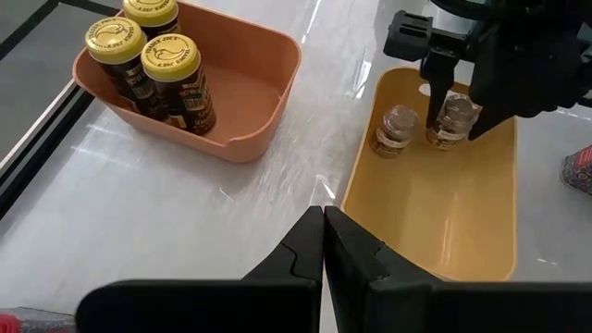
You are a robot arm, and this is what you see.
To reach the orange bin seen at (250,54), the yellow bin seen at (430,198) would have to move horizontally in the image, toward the left.
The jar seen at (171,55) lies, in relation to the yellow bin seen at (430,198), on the left side of it in the image.
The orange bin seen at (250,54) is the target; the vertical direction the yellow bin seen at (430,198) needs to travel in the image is up.
